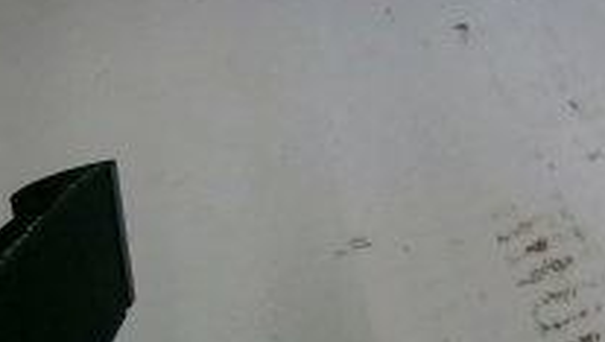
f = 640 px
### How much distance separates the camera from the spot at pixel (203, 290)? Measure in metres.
Roughly 0.280 m.

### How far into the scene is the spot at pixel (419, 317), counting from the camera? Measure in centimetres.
Approximately 26.9 cm.

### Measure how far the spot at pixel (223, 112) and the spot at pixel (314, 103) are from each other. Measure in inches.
Estimated: 1.8 in.

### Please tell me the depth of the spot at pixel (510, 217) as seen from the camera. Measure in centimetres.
Approximately 28.9 cm.

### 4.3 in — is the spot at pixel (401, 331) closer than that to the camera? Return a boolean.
False

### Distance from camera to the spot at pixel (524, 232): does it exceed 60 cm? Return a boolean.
False

